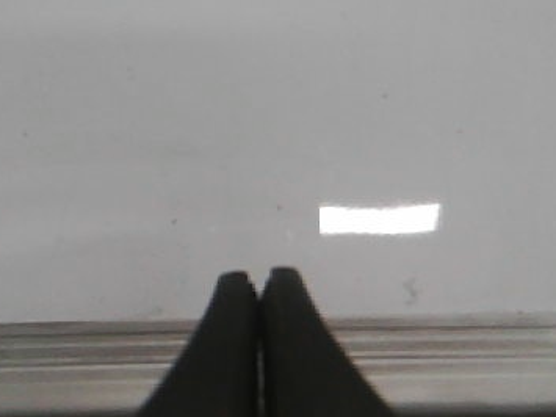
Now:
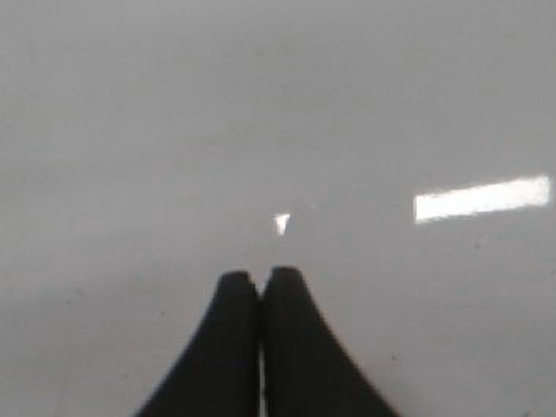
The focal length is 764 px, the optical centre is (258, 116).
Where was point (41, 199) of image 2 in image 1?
out of view
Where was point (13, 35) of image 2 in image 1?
out of view
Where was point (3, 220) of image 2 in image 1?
out of view
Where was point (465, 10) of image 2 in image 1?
out of view
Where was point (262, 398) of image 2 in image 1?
on the gripper
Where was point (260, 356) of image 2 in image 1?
on the gripper
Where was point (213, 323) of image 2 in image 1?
on the gripper
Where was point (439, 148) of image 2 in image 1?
out of view
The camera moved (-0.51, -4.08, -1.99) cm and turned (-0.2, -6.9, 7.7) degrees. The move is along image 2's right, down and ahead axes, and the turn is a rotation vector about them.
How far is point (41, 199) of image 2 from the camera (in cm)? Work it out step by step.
Same point in image 1: out of view, so can't triangulate
Depth by eye ≈ 19.9 cm
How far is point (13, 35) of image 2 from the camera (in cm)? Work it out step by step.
Same point in image 1: out of view, so can't triangulate
Depth by eye ≈ 20.1 cm
